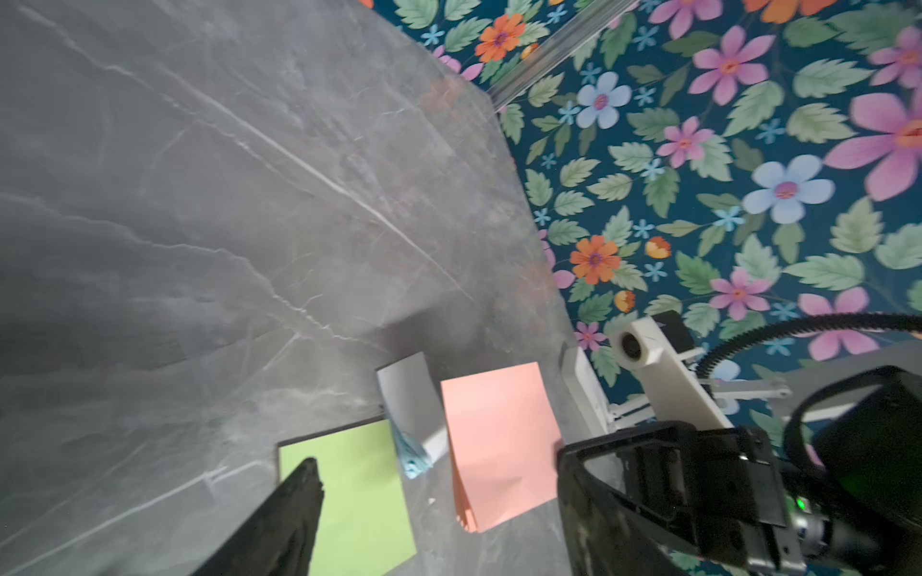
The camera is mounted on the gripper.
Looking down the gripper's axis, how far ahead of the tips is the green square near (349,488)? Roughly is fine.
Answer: About 0.06 meters.
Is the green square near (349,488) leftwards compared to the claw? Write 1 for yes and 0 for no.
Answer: 1
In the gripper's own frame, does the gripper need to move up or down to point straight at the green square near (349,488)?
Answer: Down.
